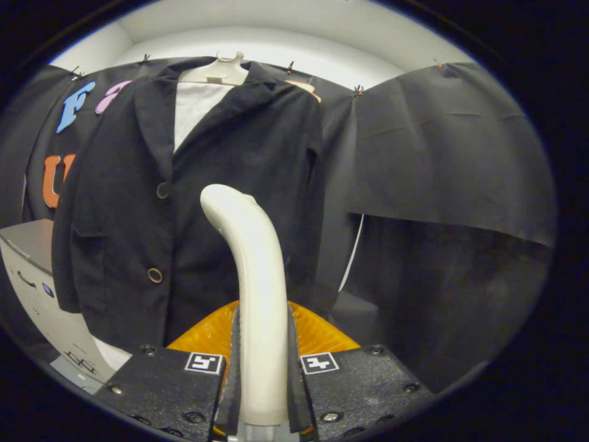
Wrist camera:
Out of the spot at pixel x=405, y=178 and the spot at pixel x=427, y=171, which is closer in? Use a full sentence.
Answer: The nearer to the camera, of the spot at pixel x=405, y=178 and the spot at pixel x=427, y=171, is the spot at pixel x=427, y=171.
Where along the depth axis is the spot at pixel x=397, y=251, counting from the camera in inches? Use a full sentence.
Answer: From the viewpoint of this photo, the spot at pixel x=397, y=251 is 25.6 inches away.
Compared with the spot at pixel x=165, y=264, is the spot at pixel x=354, y=218 closer to the camera? Write 1 for yes and 0 for no.
Answer: 0
Report the depth value at the spot at pixel x=145, y=244. Use inches. Use a full sentence.
Answer: The spot at pixel x=145, y=244 lies at roughly 8.1 inches from the camera.
Give me the depth of the spot at pixel x=419, y=132. Use inches. Use a full sentence.
Answer: The range from the camera to the spot at pixel x=419, y=132 is 19.5 inches.
Find the real distance, not the image one, between the spot at pixel x=145, y=244 and the spot at pixel x=397, y=251. Use inches. Use a full sentence.
Answer: Measured in 3D, the distance from the spot at pixel x=145, y=244 to the spot at pixel x=397, y=251 is 28.9 inches.
